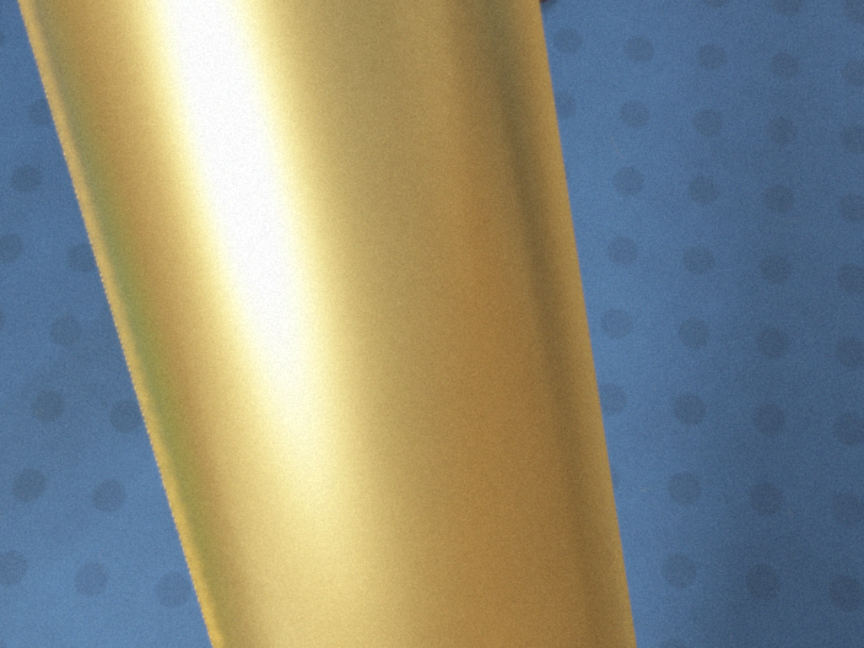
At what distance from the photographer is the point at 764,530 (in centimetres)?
45.3

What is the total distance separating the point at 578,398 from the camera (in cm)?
13.2

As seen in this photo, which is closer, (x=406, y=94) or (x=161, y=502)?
(x=406, y=94)

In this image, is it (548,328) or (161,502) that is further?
(161,502)

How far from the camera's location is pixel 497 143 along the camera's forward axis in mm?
114

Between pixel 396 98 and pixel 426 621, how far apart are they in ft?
0.197

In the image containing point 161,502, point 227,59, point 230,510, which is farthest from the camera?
point 161,502

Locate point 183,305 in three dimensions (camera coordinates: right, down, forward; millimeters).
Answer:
(-27, -2, 114)

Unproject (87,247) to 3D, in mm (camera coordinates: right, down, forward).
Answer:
(-159, -35, 489)

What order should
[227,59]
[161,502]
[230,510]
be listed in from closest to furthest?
[227,59], [230,510], [161,502]

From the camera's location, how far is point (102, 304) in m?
0.481

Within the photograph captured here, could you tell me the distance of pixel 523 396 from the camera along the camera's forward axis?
0.401 feet

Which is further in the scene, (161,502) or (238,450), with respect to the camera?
(161,502)

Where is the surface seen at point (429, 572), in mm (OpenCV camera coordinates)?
(0, 29, 122)

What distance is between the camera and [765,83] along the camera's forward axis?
512 millimetres

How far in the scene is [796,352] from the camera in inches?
18.69

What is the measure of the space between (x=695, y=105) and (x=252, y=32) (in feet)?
1.437

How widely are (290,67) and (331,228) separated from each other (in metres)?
0.017

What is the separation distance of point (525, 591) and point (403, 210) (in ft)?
0.163

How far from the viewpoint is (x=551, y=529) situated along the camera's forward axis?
12.8 cm

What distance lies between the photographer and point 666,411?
1.533 feet

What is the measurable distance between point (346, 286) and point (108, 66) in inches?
1.28
